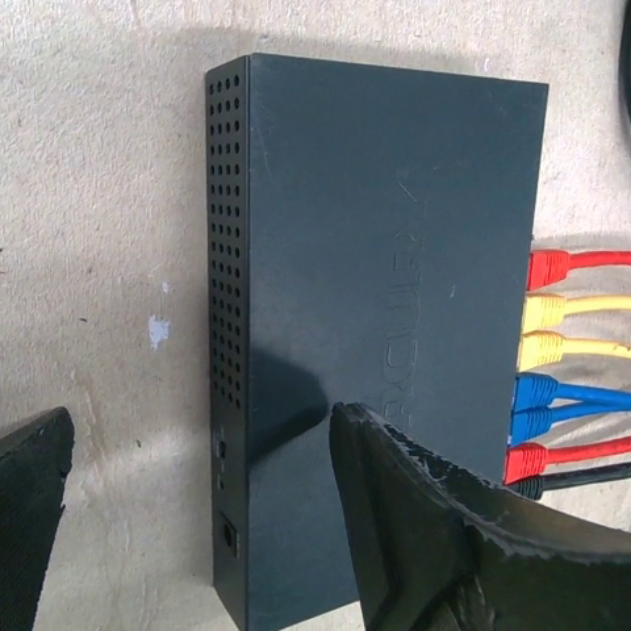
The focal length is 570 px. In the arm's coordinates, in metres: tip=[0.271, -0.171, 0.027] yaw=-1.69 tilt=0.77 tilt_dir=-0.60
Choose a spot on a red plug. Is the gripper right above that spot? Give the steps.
Red plug: at (547, 266)
Where the gripper would land: (188, 393)
Gap right in the picture ≈ 0.125 m
Gap up in the picture ≈ 0.035 m
Picture right, in the arm's axes = (cos(yaw), sin(yaw)) = (cos(-1.69), sin(-1.69)) = (-0.119, -0.993)
Picture up, in the arm's axes = (-sin(yaw), cos(yaw)) = (0.993, -0.119)
Move = gap right * picture right + gap up * picture up = 0.125 * (-0.119, -0.993) + 0.035 * (0.993, -0.119) = (0.020, -0.128) m
Target = tip + move = (0.271, -0.171) + (0.020, -0.128) = (0.291, -0.299) m
Distance to move = sqrt(0.020^2 + (-0.128)^2) = 0.130 m
Lined up (within 0.02 m)? 0.130 >= 0.02, so no
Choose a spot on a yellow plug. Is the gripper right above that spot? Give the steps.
Yellow plug: at (544, 305)
Where the gripper would land: (188, 393)
Gap right in the picture ≈ 0.126 m
Gap up in the picture ≈ 0.021 m
Picture right, in the arm's axes = (cos(yaw), sin(yaw)) = (cos(-1.69), sin(-1.69)) = (-0.119, -0.993)
Picture up, in the arm's axes = (-sin(yaw), cos(yaw)) = (0.993, -0.119)
Move = gap right * picture right + gap up * picture up = 0.126 * (-0.119, -0.993) + 0.021 * (0.993, -0.119) = (0.006, -0.128) m
Target = tip + move = (0.271, -0.171) + (0.006, -0.128) = (0.277, -0.299) m
Distance to move = sqrt(0.006^2 + (-0.128)^2) = 0.128 m
Lined up (within 0.02 m)? 0.128 >= 0.02, so no
